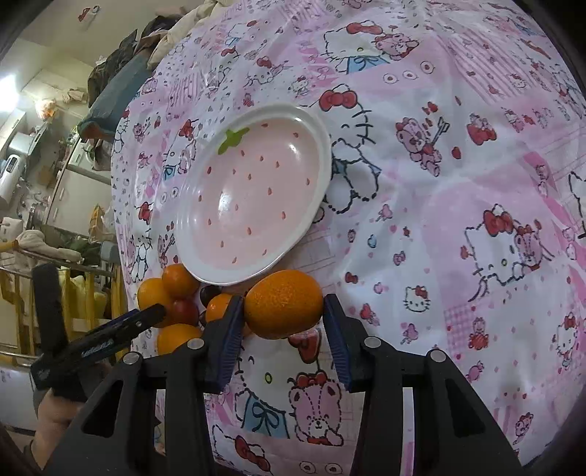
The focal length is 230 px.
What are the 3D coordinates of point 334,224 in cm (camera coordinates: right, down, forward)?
(3.8, -1.5, 17.0)

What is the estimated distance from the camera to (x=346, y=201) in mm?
170

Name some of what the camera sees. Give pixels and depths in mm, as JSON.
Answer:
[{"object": "pink strawberry-print plate", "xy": [322, 154], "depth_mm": 171}]

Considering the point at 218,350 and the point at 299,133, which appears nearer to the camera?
the point at 218,350

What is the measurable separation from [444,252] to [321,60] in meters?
0.265

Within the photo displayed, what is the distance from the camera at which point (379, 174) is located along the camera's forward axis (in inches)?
5.94

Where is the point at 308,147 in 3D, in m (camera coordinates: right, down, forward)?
(0.022, -0.090, 0.196)

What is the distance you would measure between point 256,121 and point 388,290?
0.732 feet

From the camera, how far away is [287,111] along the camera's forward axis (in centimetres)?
20.5

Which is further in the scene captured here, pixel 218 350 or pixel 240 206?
pixel 240 206

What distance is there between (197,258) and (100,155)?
81.0 centimetres

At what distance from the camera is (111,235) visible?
5.266ft

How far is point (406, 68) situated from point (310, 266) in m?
0.215

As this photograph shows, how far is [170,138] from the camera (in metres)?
0.367

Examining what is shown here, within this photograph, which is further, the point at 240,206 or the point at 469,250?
the point at 240,206

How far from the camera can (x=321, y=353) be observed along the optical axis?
0.145 m

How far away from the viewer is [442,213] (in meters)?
0.129

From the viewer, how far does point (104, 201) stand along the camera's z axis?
1.919 metres
